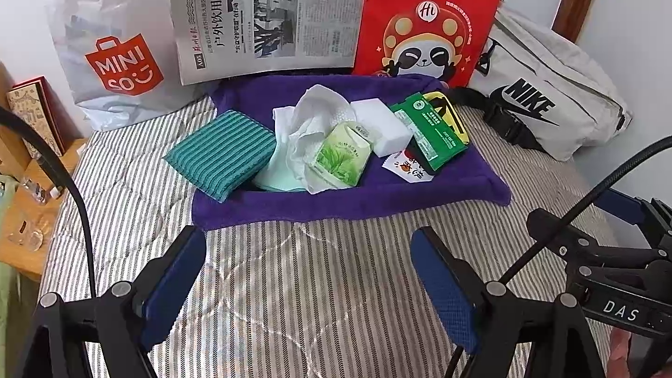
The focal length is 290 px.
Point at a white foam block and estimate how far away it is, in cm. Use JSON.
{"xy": [385, 126], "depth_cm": 35.0}
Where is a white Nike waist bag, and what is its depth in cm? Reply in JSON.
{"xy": [547, 94], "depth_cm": 35.7}
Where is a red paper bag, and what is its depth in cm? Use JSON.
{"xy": [430, 5], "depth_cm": 36.4}
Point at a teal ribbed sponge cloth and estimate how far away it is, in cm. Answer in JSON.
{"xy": [222, 152], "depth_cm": 29.1}
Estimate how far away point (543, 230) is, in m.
0.12
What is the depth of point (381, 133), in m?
0.34
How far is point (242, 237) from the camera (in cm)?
28.8
